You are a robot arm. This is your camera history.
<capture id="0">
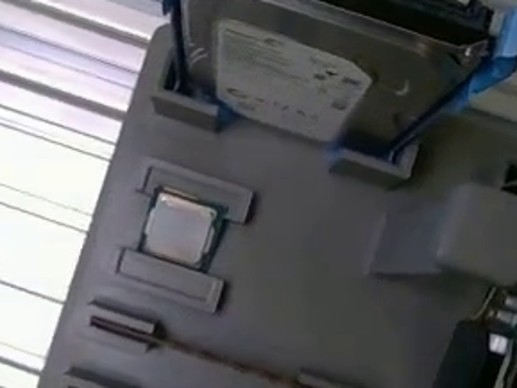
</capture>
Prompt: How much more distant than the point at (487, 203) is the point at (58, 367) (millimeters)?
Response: about 116 millimetres

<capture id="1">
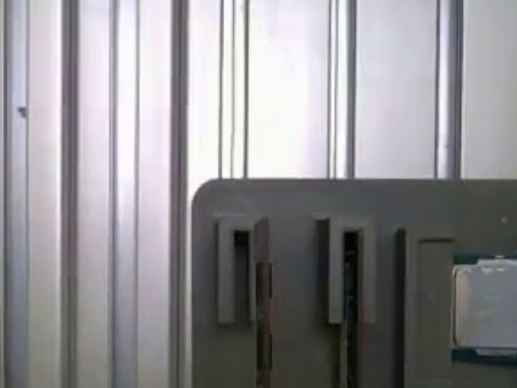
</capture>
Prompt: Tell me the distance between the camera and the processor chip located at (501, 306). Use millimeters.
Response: about 245 millimetres

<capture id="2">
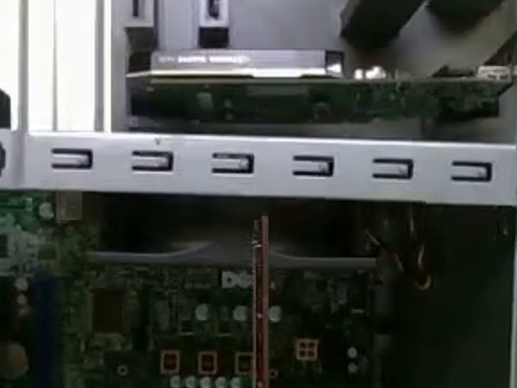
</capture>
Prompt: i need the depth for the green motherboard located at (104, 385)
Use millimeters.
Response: about 340 millimetres

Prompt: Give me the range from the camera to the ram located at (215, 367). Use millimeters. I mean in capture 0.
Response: about 350 millimetres

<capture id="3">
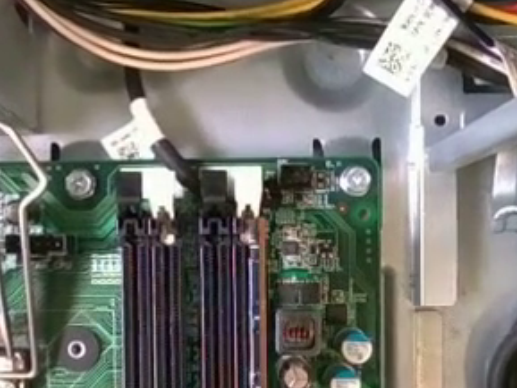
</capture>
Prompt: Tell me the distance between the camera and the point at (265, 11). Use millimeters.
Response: about 191 millimetres

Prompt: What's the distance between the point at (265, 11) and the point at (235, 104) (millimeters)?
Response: about 25 millimetres

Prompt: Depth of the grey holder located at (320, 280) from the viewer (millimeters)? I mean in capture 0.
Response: about 360 millimetres

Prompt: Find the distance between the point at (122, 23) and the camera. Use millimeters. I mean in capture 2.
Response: about 366 millimetres

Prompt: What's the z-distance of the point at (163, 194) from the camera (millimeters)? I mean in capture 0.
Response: about 348 millimetres

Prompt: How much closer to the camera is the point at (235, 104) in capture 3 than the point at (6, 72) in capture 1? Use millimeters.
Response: 57 millimetres

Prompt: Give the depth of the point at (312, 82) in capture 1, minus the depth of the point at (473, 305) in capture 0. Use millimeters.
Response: -97 millimetres

